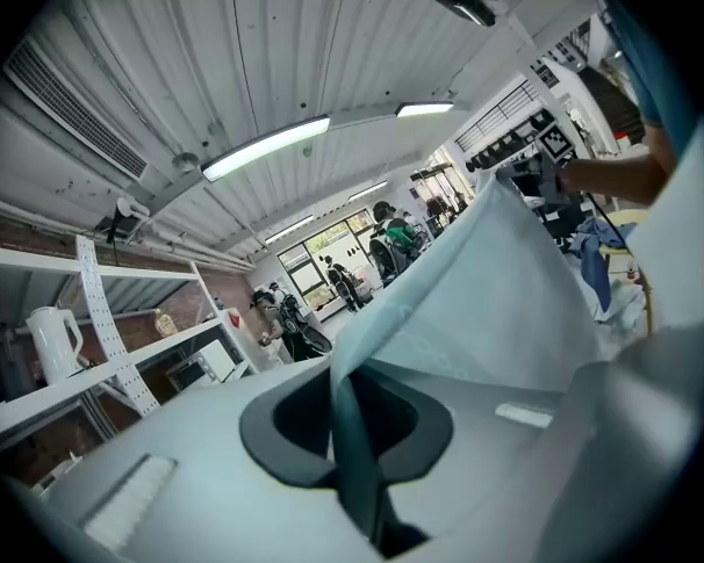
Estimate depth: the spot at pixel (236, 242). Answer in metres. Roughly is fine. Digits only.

3.0

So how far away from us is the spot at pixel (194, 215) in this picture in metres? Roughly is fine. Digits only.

1.8

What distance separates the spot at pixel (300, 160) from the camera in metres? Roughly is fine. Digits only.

2.1

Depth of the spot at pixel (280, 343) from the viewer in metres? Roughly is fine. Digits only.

2.8

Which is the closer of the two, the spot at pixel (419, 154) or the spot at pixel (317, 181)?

spot at pixel (317, 181)

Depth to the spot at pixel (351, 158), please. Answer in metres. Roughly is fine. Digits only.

2.8

